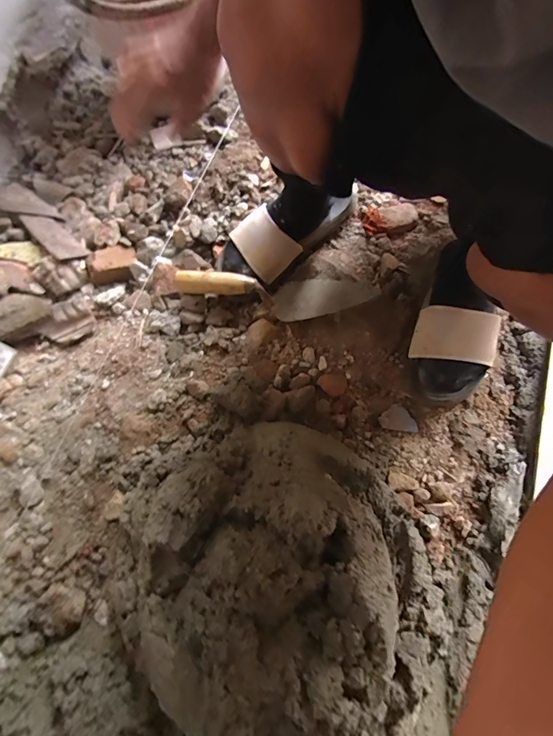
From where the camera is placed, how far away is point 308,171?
0.374 meters

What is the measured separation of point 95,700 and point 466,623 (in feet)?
1.421

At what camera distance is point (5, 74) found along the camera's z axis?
0.612 metres

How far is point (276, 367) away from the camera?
0.566 meters

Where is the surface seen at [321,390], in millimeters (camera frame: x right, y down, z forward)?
(67, 34, 557)

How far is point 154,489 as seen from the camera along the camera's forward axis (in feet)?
1.427

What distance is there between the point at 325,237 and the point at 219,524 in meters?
0.468

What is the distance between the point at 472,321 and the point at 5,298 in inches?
27.45

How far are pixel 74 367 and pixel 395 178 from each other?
53.9 cm

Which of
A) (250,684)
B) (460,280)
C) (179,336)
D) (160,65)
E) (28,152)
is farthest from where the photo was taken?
(28,152)

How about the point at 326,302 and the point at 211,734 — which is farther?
the point at 326,302

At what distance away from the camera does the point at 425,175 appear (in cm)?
48.8

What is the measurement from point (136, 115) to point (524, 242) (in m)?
0.475

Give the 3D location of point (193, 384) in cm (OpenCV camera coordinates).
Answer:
(-12.3, 2.5, 55.7)

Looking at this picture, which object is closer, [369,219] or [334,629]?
[334,629]

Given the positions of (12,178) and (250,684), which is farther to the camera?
(12,178)

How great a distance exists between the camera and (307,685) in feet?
1.088

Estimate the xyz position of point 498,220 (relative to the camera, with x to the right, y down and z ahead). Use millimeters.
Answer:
(274, -182, 464)

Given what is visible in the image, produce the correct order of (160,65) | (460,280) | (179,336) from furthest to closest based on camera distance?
(179,336), (460,280), (160,65)

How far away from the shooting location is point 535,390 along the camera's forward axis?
53.4cm

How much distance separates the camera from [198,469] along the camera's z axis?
41.5cm

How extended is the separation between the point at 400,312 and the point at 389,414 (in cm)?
16.5

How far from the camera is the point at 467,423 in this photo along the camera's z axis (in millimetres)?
526
